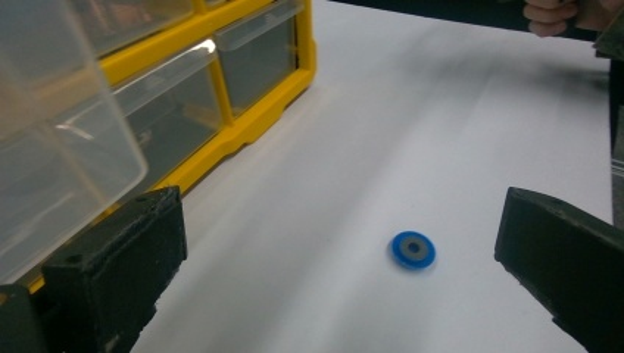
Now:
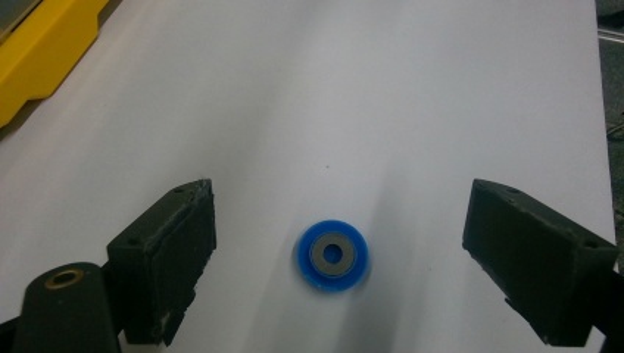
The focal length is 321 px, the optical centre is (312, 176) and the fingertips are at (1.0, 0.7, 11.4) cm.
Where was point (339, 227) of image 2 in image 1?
[418, 235]
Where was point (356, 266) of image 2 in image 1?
[428, 257]
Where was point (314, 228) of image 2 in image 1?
[401, 234]
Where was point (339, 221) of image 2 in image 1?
[418, 232]
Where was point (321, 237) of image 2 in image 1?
[407, 238]
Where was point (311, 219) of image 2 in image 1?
[399, 231]
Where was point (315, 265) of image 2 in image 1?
[402, 252]
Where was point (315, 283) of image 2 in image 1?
[401, 262]
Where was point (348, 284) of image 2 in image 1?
[422, 265]
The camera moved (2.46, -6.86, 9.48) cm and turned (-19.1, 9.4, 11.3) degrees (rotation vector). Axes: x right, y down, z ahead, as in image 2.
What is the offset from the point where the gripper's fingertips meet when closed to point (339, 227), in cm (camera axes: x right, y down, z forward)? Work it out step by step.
Match in image 1: (418, 235)
Lens distortion: small
Corrected for the turn = (418, 235) rotated by (19.1, -9.4, -11.3) degrees = (361, 111)
Shift in y = 111 - 227 = -116 px
Pixels from centre = 111 - 176 = -65 px
Depth = (focal length * move down - pixels from centre * move ahead) / shift = (321 * (-6.86) - (-65) * 9.48) / (-116) = (-2202.06 - (-616.2)) / (-116) = -1585.86 / (-116) = 13.7 cm
Right of the camera = (x - centre x) * depth / focal length = (339 - 312) * 13.7 / 321 = 1.2 cm
Down from the camera = (y - centre y) * depth / focal length = (227 - 176) * 13.7 / 321 = 2.2 cm
Offset = (right, down, depth) - fingertips = (1.2, 2.2, 13.7) - (1.0, 0.7, 11.4) = (0.2, 1.5, 2.3) cm
Would the fingertips close on that exact spot? no
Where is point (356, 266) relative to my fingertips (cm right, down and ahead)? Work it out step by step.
Match in image 1: (428, 257)
Lens distortion: small
Corrected for the turn = (428, 257) rotated by (19.1, -9.4, -11.3) degrees = (372, 130)
Shift in y = 130 - 266 = -136 px
Pixels from centre = 130 - 176 = -46 px
Depth = (focal length * move down - pixels from centre * move ahead) / shift = (321 * (-6.86) - (-46) * 9.48) / (-136) = (-2202.06 - (-436.08)) / (-136) = -1765.98 / (-136) = 13.0 cm
Right of the camera = (x - centre x) * depth / focal length = (356 - 312) * 13.0 / 321 = 1.8 cm
Down from the camera = (y - centre y) * depth / focal length = (266 - 176) * 13.0 / 321 = 3.6 cm
Offset = (right, down, depth) - fingertips = (1.8, 3.6, 13.0) - (1.0, 0.7, 11.4) = (0.8, 2.9, 1.6) cm
Would the fingertips close on that exact spot? no
